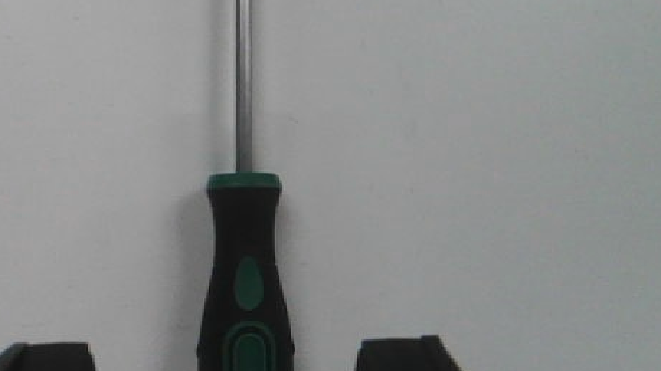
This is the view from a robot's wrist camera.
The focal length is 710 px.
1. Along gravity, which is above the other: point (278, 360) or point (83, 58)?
point (278, 360)
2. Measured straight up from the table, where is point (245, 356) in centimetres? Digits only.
3.1
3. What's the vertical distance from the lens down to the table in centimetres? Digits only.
25.4
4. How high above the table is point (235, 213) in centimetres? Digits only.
2.5
